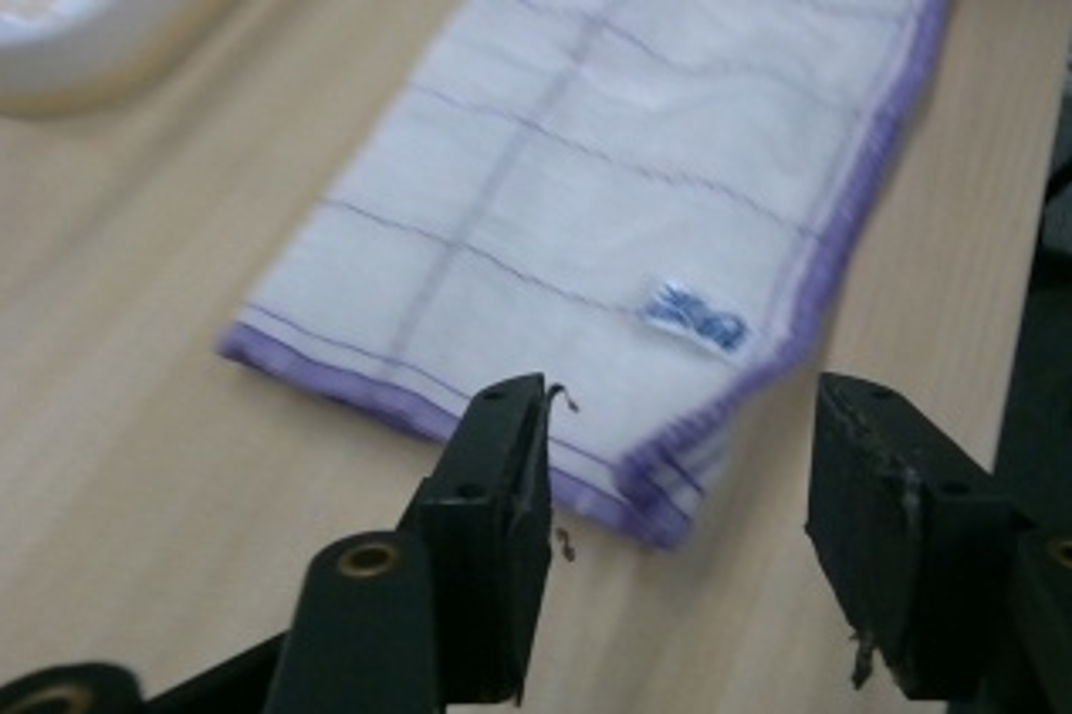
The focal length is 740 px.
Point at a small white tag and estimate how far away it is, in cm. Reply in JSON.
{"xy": [678, 309], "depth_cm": 18.1}
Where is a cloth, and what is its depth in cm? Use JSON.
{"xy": [583, 225], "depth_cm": 19.6}
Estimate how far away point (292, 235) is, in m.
0.19
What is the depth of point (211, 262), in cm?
18.9
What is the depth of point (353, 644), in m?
0.06
